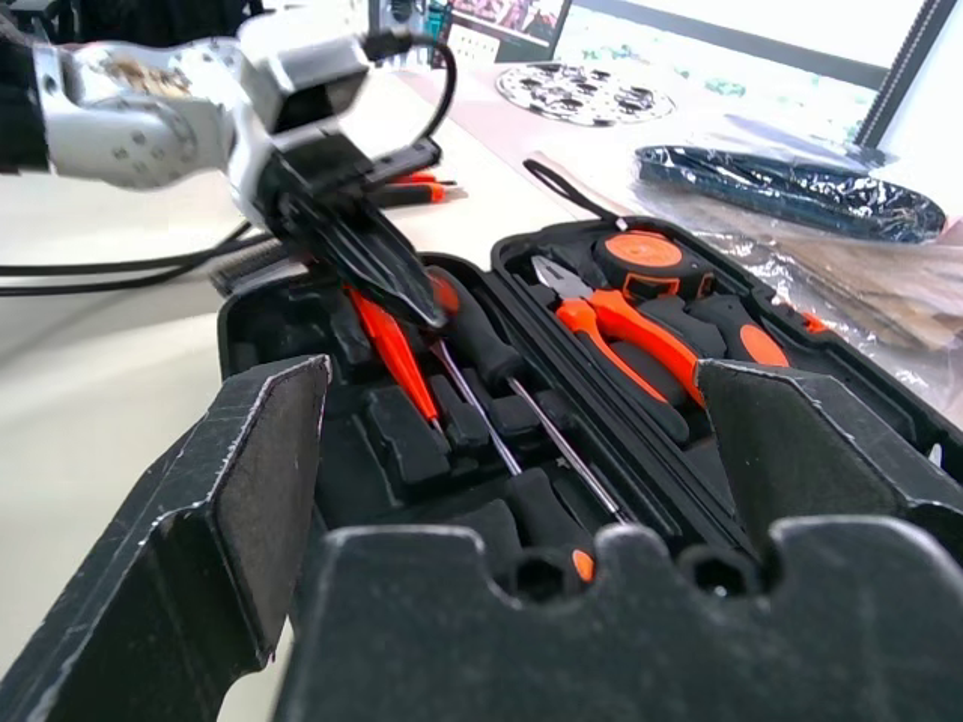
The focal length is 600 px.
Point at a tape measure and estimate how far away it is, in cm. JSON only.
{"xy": [650, 260], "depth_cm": 35.0}
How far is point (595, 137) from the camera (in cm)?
59.6
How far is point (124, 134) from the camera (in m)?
0.275
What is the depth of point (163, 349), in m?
0.302
